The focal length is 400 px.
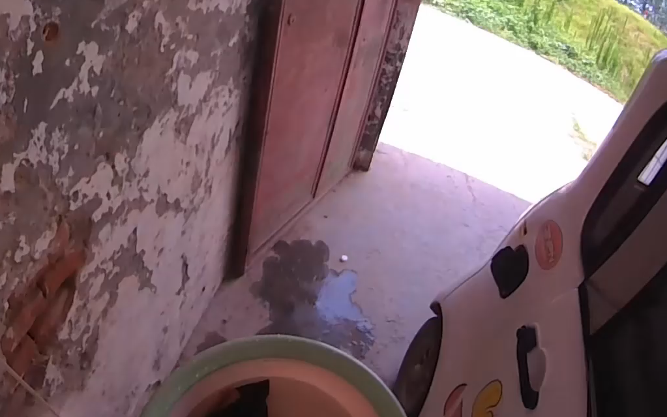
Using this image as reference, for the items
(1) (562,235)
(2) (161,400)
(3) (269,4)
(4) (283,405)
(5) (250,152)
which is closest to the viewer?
(2) (161,400)

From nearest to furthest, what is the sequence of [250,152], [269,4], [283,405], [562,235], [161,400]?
[161,400] → [283,405] → [562,235] → [269,4] → [250,152]

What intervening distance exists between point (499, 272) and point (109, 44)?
94.2cm

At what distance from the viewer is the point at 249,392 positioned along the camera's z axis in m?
0.55

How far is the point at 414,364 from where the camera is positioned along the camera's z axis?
1.37 metres

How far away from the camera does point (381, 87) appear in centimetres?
201.5

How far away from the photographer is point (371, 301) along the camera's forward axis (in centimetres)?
173.7

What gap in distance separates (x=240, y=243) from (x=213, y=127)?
64.7 centimetres

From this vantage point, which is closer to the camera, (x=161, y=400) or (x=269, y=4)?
(x=161, y=400)

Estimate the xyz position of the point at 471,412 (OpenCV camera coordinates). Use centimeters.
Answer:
(34.6, 45.5, 81.8)

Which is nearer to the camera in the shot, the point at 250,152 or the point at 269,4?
the point at 269,4

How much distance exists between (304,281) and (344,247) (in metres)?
0.30

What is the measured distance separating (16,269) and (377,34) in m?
1.64

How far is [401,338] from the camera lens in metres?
1.64

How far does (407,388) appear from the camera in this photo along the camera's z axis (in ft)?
4.40

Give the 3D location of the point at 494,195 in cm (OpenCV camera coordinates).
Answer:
(108.6, -10.0, 255.6)

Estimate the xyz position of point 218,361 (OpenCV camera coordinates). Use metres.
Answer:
(-0.153, 0.211, 0.508)

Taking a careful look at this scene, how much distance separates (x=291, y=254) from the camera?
5.911ft

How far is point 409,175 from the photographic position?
7.899 feet

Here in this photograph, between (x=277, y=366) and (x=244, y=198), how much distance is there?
0.92 meters

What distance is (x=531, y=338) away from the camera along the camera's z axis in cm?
71.4

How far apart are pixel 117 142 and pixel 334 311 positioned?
4.213ft
